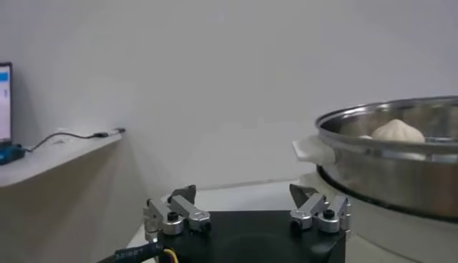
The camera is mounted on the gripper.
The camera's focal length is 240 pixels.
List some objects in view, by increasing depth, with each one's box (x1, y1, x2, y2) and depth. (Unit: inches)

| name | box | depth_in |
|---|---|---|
| metal steamer pot | [293, 96, 458, 222] | 8.4 |
| white steamed bun | [371, 119, 425, 143] | 14.5 |
| laptop | [0, 62, 13, 149] | 26.4 |

